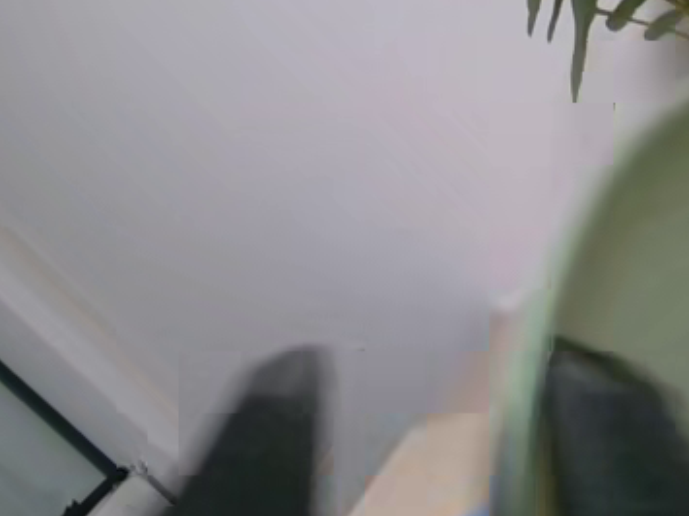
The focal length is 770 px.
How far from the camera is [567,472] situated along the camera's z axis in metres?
0.07

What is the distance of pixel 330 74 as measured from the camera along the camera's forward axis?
2.839 ft

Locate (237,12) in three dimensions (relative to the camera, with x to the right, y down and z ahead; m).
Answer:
(-0.120, -0.276, 0.889)

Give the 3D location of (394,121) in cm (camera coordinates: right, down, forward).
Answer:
(5.6, -14.9, 85.2)

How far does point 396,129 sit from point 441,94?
0.246 feet

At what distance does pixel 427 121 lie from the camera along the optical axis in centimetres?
82.7

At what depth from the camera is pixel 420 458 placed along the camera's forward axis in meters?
0.74

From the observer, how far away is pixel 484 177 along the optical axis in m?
0.82

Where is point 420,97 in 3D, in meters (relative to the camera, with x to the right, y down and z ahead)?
(0.080, -0.166, 0.815)

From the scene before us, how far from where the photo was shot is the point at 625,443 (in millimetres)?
73

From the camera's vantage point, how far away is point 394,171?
89.5cm

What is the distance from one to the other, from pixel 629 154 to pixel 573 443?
61 millimetres

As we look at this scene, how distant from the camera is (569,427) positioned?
0.255 feet

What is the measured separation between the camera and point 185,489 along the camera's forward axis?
0.07 m
